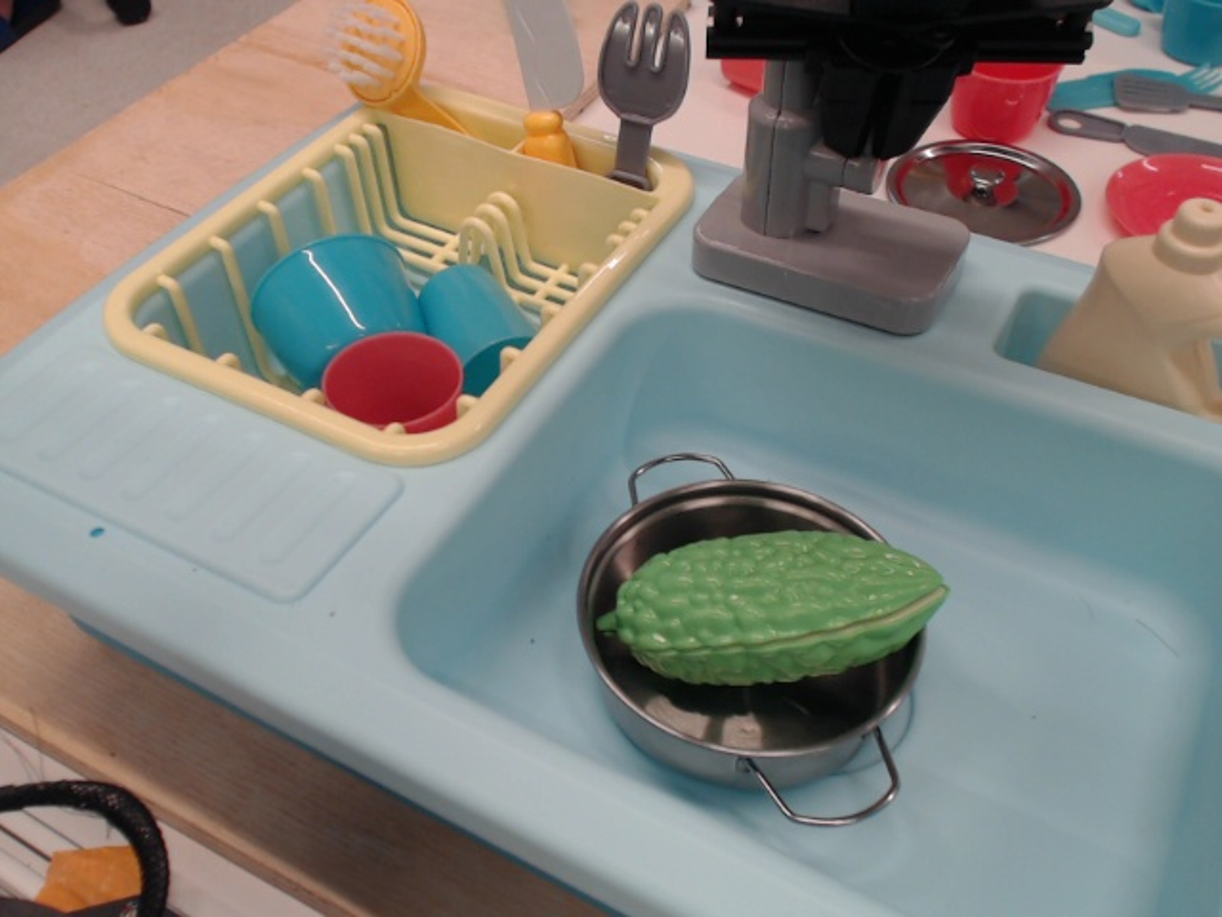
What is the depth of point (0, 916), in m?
0.259
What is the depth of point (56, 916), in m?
0.259
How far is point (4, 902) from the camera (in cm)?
26.1
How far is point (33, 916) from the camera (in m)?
0.259
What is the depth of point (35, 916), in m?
0.259
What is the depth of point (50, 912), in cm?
25.9
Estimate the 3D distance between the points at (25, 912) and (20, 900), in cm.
0.3
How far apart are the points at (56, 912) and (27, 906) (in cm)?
0.7
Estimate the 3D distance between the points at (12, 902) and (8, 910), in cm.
0.2
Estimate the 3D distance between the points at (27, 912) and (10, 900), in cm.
0.6
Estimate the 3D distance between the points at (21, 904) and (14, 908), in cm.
0.2
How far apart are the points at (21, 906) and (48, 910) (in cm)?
0.6
